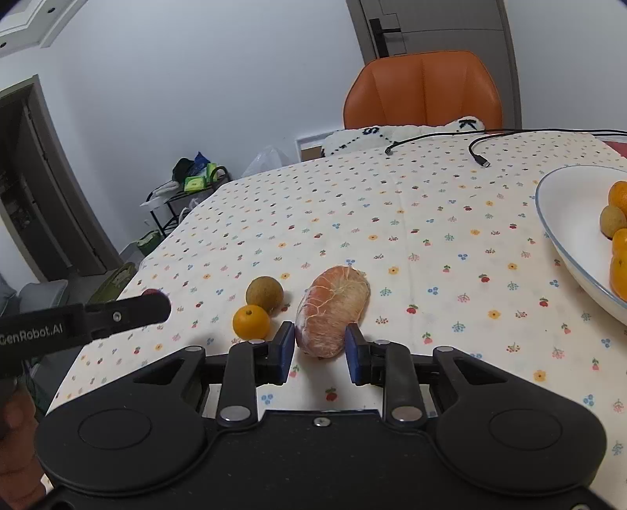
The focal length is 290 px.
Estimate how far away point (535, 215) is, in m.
0.211
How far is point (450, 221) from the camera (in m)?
0.238
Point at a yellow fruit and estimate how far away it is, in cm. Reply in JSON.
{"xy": [251, 321], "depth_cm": 18.1}
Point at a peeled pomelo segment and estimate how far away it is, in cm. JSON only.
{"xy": [336, 298], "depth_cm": 17.7}
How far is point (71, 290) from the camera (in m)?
2.290
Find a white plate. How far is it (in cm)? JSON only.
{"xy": [571, 201], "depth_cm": 17.8}
